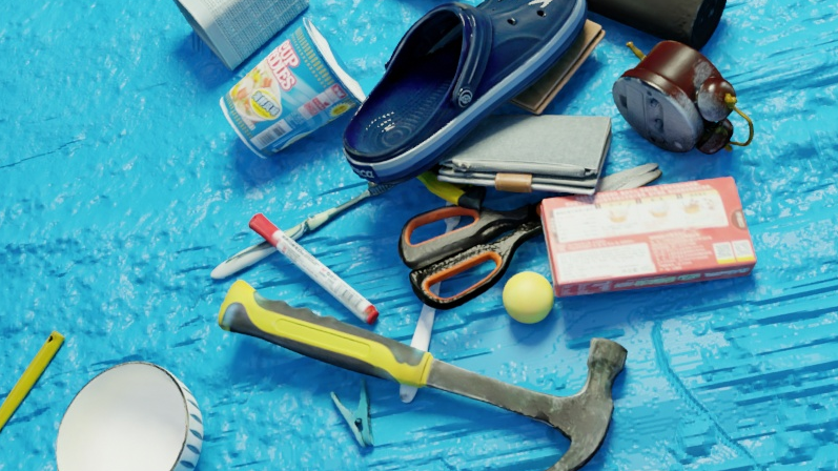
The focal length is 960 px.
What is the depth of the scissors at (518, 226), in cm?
78.2
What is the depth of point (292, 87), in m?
0.841
